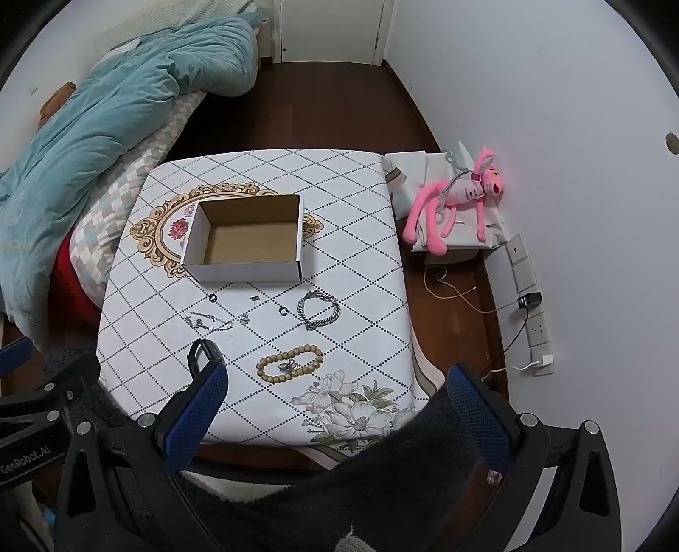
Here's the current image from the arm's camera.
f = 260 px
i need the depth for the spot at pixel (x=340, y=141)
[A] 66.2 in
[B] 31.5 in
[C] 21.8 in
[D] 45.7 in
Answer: D
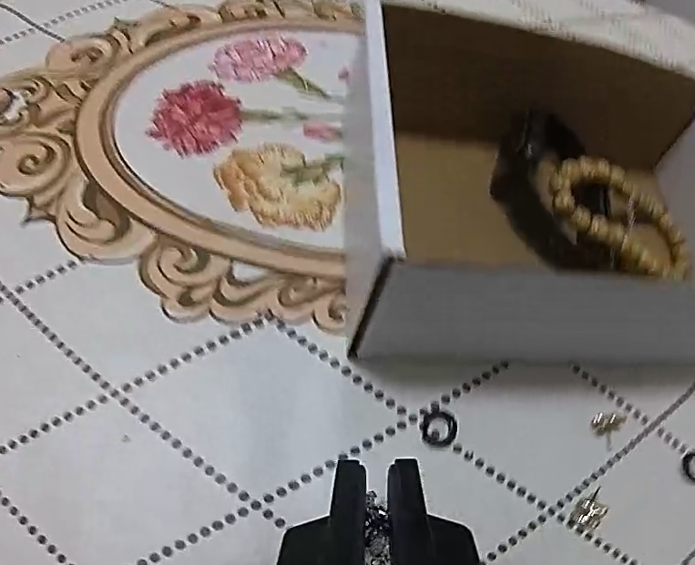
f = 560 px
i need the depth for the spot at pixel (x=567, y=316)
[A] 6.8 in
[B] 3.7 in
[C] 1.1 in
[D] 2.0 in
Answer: A
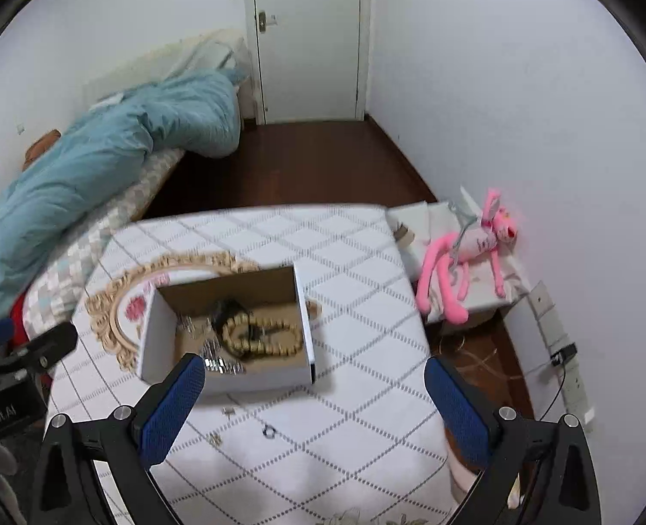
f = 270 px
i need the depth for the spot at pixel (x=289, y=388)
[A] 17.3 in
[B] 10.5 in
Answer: B
